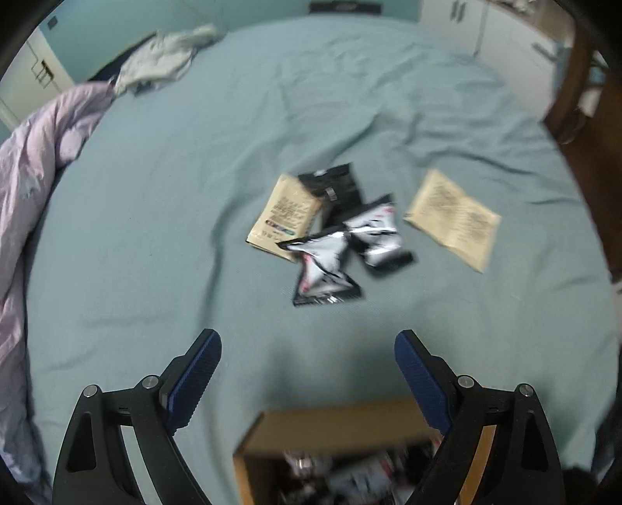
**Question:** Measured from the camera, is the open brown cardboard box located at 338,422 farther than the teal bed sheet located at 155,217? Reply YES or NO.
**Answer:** NO

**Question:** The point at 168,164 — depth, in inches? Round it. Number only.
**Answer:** 10

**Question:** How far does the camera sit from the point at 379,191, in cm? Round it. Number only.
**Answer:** 22

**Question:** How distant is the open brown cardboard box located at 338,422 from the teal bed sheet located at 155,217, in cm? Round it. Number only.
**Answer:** 27

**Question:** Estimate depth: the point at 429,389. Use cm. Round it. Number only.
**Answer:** 7

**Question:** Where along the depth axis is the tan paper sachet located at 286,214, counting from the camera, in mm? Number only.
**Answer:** 212

